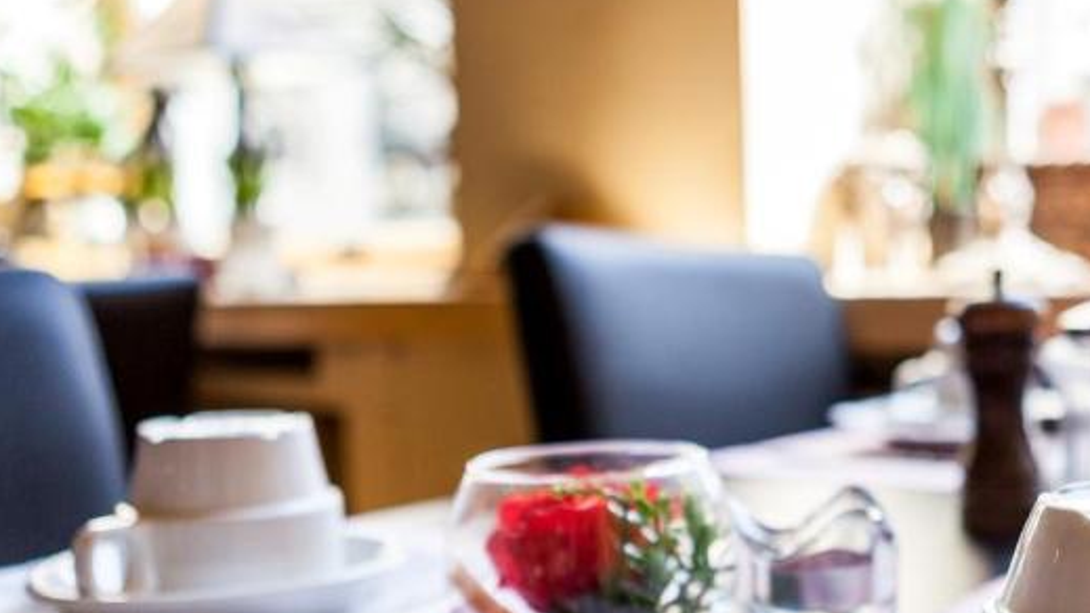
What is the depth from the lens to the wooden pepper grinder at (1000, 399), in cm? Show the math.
Opposite edges: (995, 272), (997, 560)
Actual span parallel to the image plane ≈ 20.0 cm
Apparent span = √((997 - 995)² + (560 - 272)²) = 288 px
Focal length ≈ 1750 px
Distance = focal length × actual span / apparent span = 1750 × 20.0 / 288 = 121.5 cm
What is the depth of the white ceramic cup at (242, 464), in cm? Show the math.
Opposite edges: (130, 475), (321, 450)
Actual span parallel to the image plane ≈ 9.7 cm
Apparent span = √((321 - 130)² + (475 - 450)²) = 193 px
Distance = focal length × actual span / apparent span = 1750 × 9.7 / 193 = 88.0 cm
